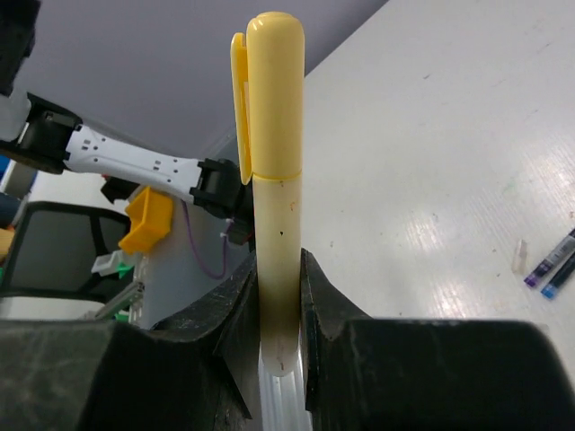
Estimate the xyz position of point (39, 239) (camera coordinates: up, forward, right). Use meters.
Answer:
(-0.101, 1.392, -1.017)

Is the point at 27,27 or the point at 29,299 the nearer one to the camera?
the point at 27,27

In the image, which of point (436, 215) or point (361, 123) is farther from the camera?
point (361, 123)

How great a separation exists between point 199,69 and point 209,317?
2.492 feet

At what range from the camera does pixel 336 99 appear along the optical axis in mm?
642

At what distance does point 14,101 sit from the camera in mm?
408

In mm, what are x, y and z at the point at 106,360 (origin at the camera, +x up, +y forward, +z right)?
(-14, 33, -18)

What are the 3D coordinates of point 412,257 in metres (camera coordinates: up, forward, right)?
(-0.053, 0.434, 0.145)

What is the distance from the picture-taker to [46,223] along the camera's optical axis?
1.438 m

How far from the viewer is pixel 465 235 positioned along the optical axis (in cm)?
39.8

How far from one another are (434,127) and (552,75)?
13.7 centimetres

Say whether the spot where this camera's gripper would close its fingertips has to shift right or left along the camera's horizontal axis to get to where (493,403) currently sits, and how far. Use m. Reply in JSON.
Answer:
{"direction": "right", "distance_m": 0.023}

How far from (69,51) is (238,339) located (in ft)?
2.651

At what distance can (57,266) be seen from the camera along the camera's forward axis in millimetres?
1371

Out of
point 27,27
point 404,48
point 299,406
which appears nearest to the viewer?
point 27,27

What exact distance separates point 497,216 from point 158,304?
0.749 metres

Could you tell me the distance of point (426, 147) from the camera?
0.473 meters

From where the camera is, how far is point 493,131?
41.6 centimetres

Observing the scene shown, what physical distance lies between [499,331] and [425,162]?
0.464 metres

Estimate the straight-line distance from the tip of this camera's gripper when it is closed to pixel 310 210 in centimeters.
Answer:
44.5

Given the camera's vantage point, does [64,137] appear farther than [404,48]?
No

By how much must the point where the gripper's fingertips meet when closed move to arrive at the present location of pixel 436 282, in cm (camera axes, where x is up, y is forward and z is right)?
(-6.0, 25.4, 16.7)

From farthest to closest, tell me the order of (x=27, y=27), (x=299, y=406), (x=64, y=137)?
(x=64, y=137), (x=299, y=406), (x=27, y=27)

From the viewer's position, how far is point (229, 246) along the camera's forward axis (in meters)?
0.718

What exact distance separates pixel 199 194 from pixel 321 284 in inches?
18.68

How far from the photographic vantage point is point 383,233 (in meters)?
0.475

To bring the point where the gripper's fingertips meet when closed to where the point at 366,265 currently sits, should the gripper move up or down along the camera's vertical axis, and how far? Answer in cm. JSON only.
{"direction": "down", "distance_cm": 5.1}
